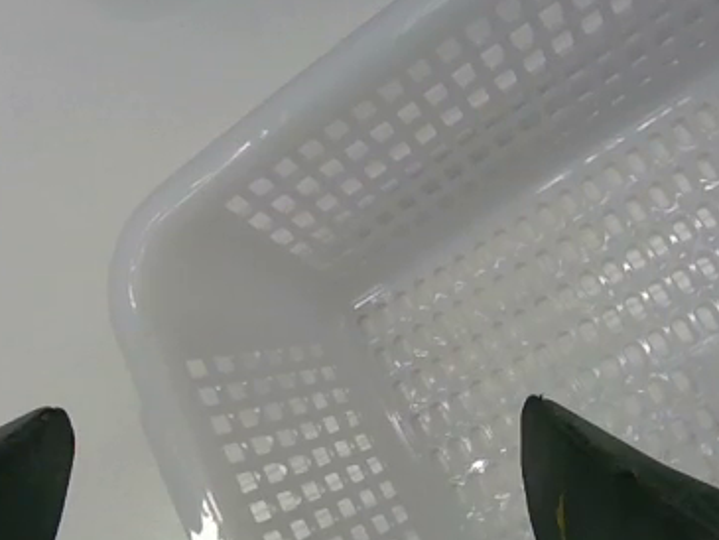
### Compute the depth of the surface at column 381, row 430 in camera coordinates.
about 0.316 m

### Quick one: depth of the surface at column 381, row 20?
about 0.236 m

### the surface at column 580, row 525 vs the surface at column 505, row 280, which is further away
the surface at column 505, row 280

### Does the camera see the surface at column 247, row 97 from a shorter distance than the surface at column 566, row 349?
no

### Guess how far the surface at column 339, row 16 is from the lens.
about 0.361 m

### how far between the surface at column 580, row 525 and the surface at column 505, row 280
about 0.204 m

